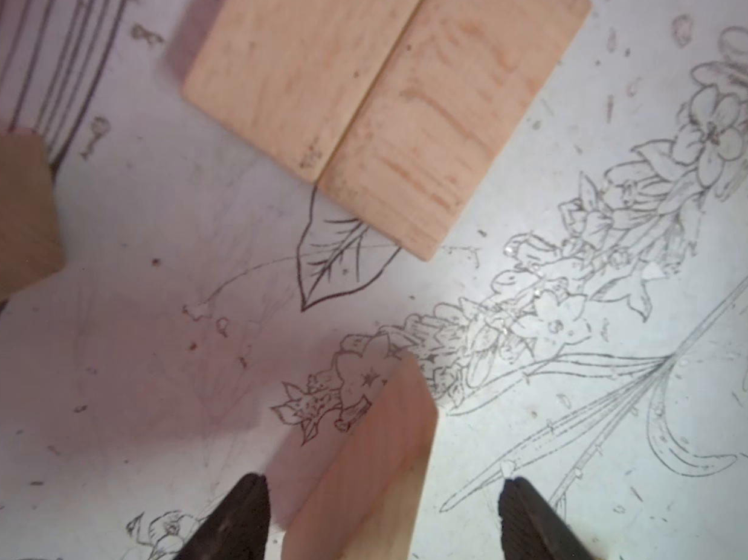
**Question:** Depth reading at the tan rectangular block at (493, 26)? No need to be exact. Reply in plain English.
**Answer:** The camera is 8 cm from the tan rectangular block at (493, 26).

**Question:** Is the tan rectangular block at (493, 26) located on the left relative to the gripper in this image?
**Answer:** No.

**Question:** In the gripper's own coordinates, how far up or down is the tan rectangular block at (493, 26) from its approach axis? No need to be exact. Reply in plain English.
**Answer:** Approximately 9 cm up.

